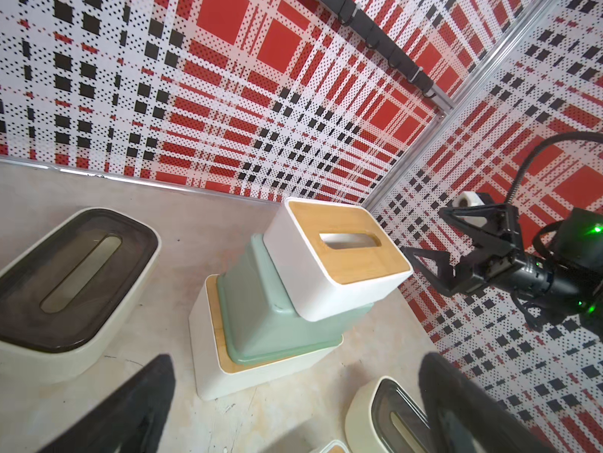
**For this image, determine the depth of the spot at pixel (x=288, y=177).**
Around 0.763 m.

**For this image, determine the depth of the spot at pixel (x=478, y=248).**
Around 0.374 m.

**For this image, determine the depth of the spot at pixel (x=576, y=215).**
Around 0.329 m.

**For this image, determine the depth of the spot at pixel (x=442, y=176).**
Around 0.800 m.

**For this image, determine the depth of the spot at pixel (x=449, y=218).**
Around 0.317 m.

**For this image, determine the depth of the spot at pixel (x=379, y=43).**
Around 0.517 m.

